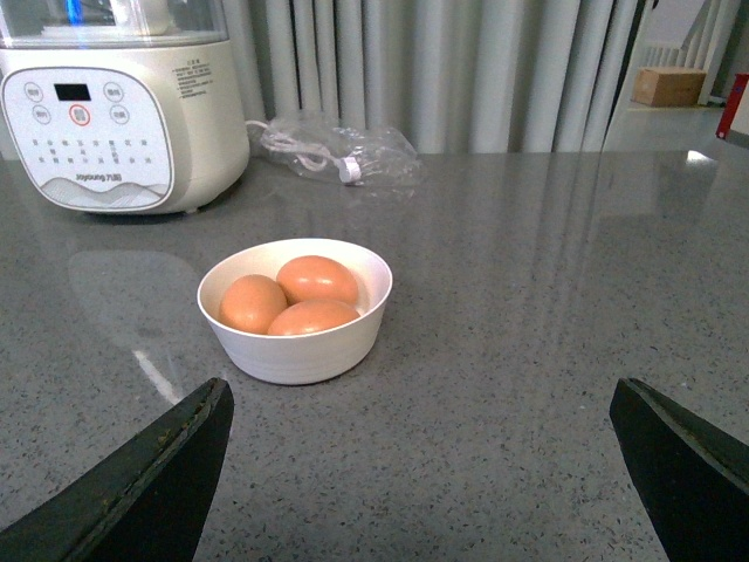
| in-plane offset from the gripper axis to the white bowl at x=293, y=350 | 5.2 cm to the left and 8.3 cm down |
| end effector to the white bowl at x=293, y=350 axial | 12.1 cm |
